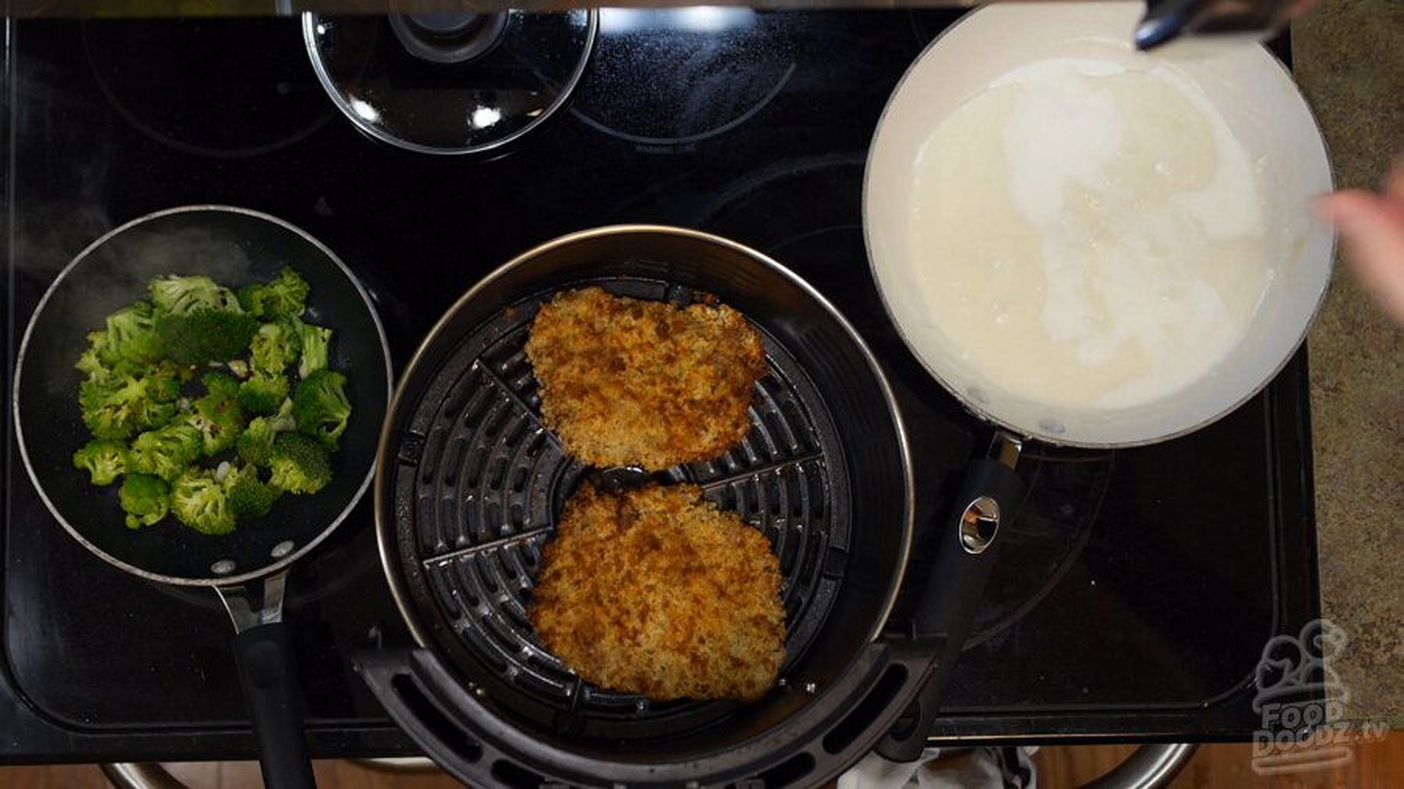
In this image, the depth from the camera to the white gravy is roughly 77.2 cm.
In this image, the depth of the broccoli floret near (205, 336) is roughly 78.2 cm.
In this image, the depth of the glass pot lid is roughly 82.6 cm.
